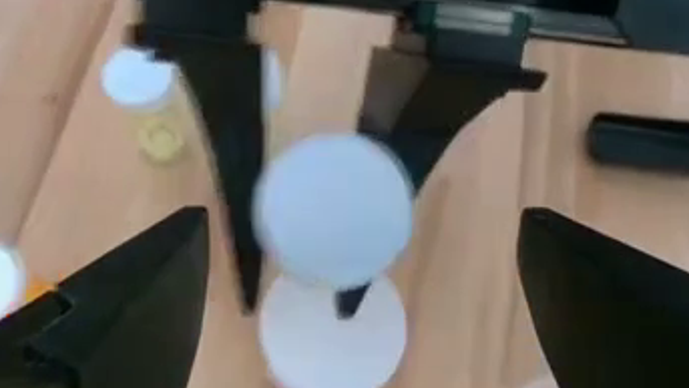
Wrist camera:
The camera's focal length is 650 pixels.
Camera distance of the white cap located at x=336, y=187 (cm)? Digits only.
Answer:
10.9
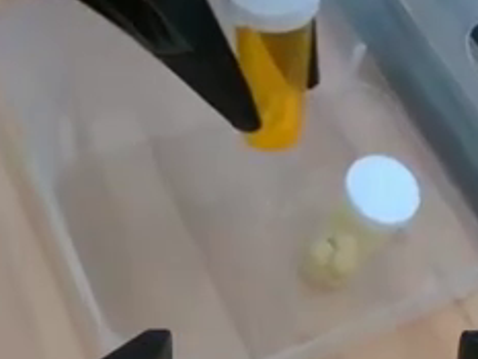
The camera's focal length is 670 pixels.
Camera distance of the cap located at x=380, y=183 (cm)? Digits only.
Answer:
22.7
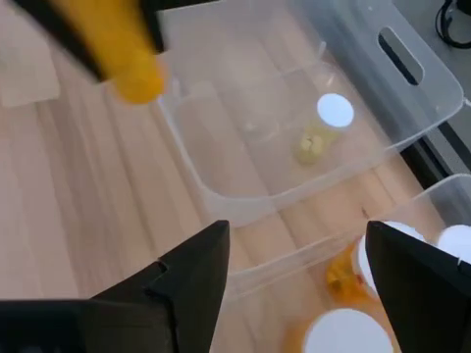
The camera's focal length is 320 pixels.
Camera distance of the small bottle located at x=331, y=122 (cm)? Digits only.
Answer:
21.2
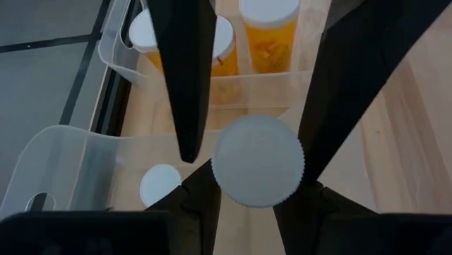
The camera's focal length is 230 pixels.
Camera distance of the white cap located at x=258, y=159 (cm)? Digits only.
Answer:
6.5
